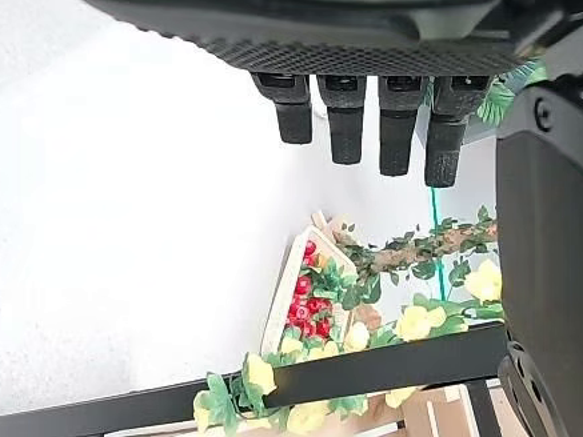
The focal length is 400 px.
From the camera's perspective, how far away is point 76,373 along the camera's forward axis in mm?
746

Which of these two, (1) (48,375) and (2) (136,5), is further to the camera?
(1) (48,375)

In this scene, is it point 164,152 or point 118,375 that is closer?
point 118,375

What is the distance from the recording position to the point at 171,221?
99.9 cm

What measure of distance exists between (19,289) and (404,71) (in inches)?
30.81

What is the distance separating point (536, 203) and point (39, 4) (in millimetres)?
1057

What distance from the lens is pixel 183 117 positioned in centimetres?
113.4

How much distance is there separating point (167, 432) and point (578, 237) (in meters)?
0.40

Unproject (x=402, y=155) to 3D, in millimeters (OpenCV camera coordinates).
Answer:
(40, -23, 140)

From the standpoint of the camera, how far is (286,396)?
323 millimetres

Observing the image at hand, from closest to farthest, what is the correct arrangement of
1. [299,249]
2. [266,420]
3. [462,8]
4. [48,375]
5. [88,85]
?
[462,8] → [266,420] → [48,375] → [88,85] → [299,249]

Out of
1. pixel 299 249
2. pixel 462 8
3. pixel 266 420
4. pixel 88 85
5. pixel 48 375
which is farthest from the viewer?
pixel 299 249

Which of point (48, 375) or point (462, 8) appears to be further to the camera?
point (48, 375)

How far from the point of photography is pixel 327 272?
130.6 centimetres

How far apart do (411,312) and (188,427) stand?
8.67 inches

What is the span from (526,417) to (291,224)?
4.408ft

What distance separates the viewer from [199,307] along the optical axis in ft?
3.25

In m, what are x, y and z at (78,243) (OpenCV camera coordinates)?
(-0.372, 0.041, 0.812)

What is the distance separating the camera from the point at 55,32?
2.929 ft

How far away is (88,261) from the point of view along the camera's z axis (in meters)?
0.82

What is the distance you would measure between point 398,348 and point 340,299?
1014 mm

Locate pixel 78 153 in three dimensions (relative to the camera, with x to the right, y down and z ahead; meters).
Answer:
(-0.399, -0.127, 0.861)

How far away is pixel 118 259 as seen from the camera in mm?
866
